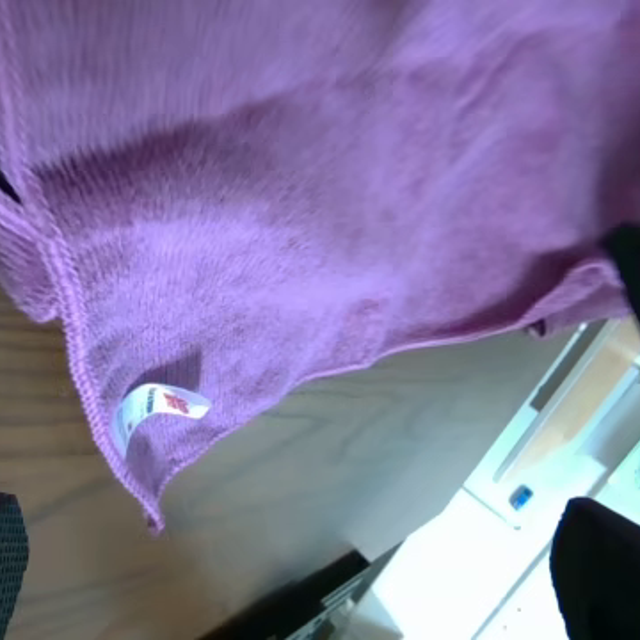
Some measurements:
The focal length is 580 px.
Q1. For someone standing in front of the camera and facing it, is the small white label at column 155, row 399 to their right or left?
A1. right

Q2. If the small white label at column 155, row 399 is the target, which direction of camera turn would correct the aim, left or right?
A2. left

